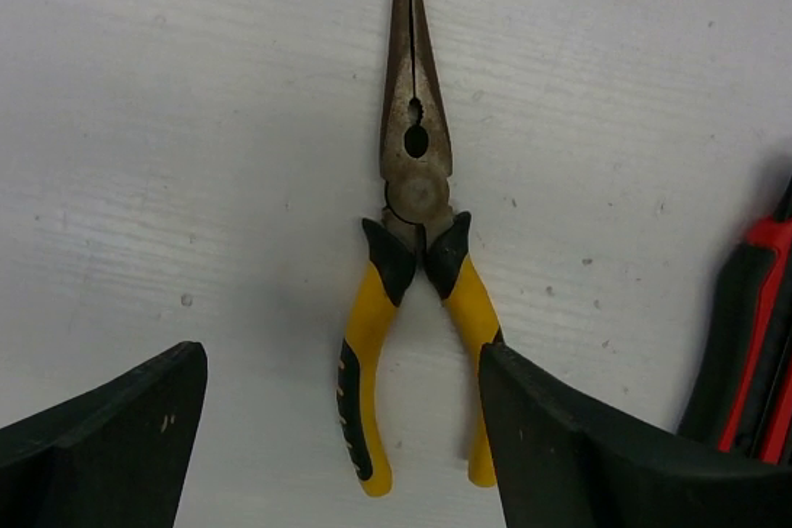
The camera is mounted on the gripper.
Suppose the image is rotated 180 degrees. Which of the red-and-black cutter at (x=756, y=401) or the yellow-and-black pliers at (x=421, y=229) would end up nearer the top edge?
The red-and-black cutter

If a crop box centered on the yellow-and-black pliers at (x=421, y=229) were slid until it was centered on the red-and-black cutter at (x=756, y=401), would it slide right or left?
Right

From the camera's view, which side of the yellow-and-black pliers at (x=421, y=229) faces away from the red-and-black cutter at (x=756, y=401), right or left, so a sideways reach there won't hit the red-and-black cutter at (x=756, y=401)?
Left

